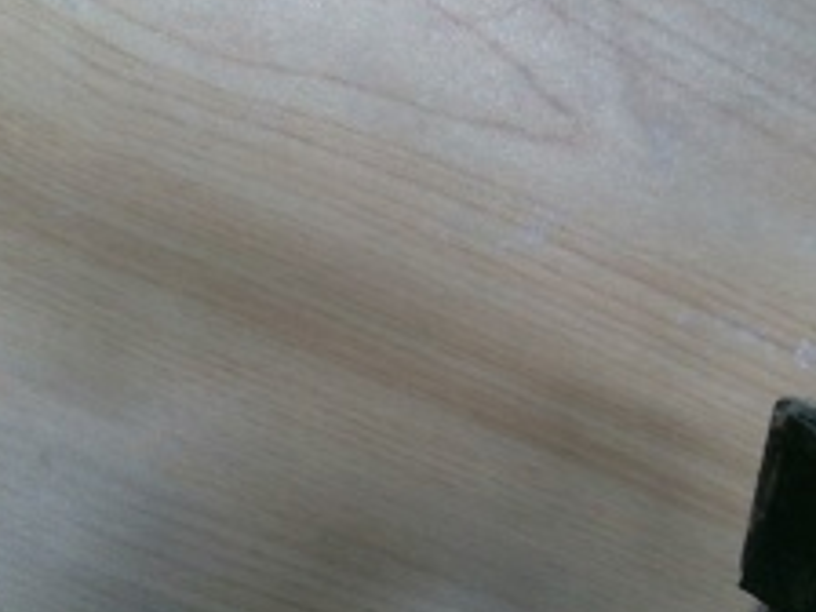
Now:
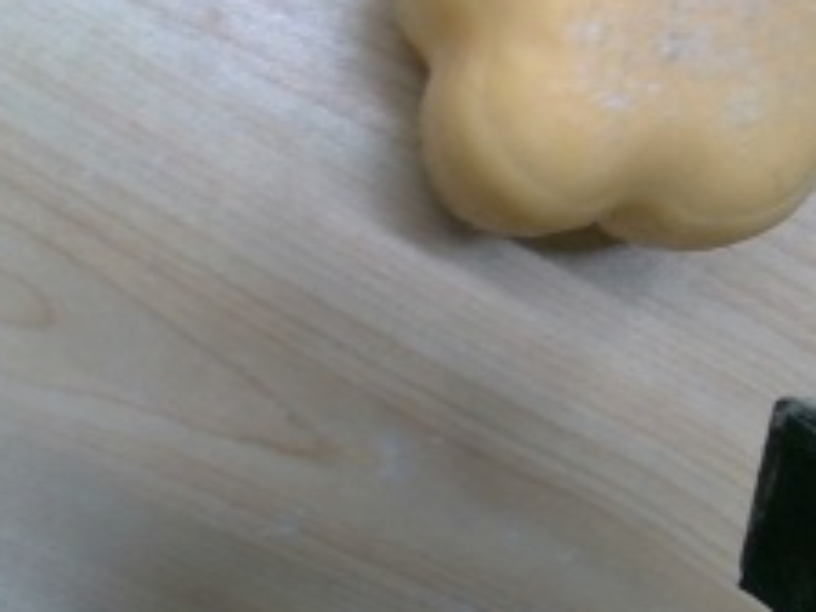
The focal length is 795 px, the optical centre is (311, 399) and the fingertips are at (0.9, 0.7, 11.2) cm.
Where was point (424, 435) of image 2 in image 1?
[702, 109]
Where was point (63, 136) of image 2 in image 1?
out of view
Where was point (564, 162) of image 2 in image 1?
out of view
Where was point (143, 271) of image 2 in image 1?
out of view
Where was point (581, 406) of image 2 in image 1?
out of view
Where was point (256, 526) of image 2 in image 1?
[496, 235]
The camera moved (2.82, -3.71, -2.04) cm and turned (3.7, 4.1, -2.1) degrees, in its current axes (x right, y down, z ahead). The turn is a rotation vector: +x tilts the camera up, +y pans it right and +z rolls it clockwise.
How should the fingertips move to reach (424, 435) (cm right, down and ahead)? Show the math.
Match in image 1: (702, 109)
Lens distortion: small
Corrected for the turn = (702, 109) rotated by (-3.7, -4.1, 2.1) degrees = (635, 187)
Parallax in y = 187 - 435 = -248 px
Pixels from centre = 187 - 399 = -212 px
Depth = (focal length * move down - pixels from centre * move ahead) / parallax = (795 * (-3.71) - (-212) * (-2.04)) / (-248) = (-2949.45 - 432.48) / (-248) = -3381.93 / (-248) = 13.6 cm
Right of the camera = (x - centre x) * depth / focal length = (424 - 311) * 13.6 / 795 = 1.9 cm
Down from the camera = (y - centre y) * depth / focal length = (435 - 399) * 13.6 / 795 = 0.6 cm
From the fingertips = (right, down, depth) - fingertips = (1.9, 0.6, 13.6) - (0.9, 0.7, 11.2) = (1.0, -0.1, 2.4) cm
Between the fingers? no
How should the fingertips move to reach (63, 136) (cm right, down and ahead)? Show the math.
Match in image 1: out of view, so can't triangulate
Depth: about 12.2 cm
Right of the camera = (x - centre x) * depth / focal length = (63 - 311) * 12.2 / 795 = -3.8 cm
Down from the camera = (y - centre y) * depth / focal length = (136 - 399) * 12.2 / 795 = -4.0 cm
From the fingertips = (right, down, depth) - fingertips = (-3.8, -4.0, 12.2) - (0.9, 0.7, 11.2) = (-4.7, -4.7, 1.0) cm
Between the fingers? no
